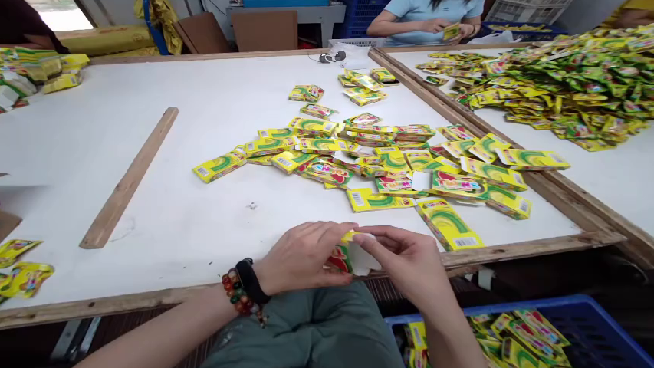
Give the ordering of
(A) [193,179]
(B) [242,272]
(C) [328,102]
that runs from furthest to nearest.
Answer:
1. (C) [328,102]
2. (A) [193,179]
3. (B) [242,272]

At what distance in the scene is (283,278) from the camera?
12.14 inches

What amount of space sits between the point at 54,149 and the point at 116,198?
301mm

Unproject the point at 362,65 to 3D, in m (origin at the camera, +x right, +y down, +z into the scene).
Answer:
(0.153, -0.666, 0.942)

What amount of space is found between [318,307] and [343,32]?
111.59 inches

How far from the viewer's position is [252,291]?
30.2cm

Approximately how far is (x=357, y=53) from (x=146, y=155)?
1.022 metres

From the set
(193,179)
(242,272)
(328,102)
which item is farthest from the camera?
(328,102)

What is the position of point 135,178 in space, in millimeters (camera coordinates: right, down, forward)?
(-405, -15, 465)

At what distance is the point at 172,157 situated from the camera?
528 mm

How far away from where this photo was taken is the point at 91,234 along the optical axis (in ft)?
1.234

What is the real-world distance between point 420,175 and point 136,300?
0.522m

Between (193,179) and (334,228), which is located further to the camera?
(193,179)

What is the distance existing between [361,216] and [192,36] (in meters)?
2.387

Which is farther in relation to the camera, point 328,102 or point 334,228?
point 328,102

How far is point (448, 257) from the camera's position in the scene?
422mm

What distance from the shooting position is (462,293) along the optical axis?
1100 mm

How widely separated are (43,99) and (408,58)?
1.854 meters

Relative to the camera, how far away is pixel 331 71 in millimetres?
854

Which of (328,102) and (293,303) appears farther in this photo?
(328,102)

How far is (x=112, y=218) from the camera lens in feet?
1.328

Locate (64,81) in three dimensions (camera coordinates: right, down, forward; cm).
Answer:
(-90.5, -45.8, 64.7)

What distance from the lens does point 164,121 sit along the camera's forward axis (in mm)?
589
